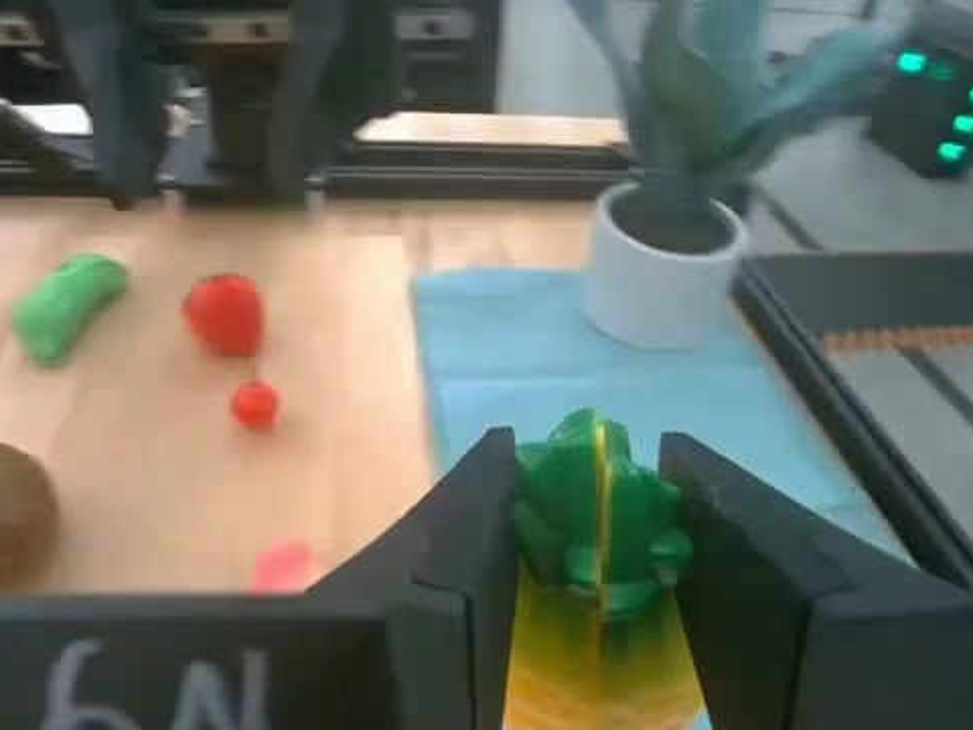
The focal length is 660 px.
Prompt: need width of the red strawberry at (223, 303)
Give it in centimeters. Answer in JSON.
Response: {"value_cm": 4.3}

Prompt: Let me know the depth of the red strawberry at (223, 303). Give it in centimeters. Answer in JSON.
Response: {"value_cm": 37.9}

